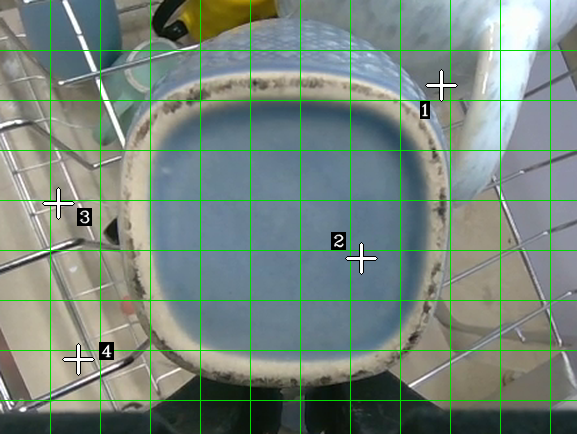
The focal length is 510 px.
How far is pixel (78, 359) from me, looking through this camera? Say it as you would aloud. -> Forty-six centimetres.
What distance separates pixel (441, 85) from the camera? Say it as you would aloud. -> Fourteen centimetres.
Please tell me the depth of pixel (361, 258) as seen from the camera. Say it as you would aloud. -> Eight centimetres.
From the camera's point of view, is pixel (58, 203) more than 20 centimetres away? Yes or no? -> Yes.
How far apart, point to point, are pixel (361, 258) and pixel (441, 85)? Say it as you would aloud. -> Eight centimetres.
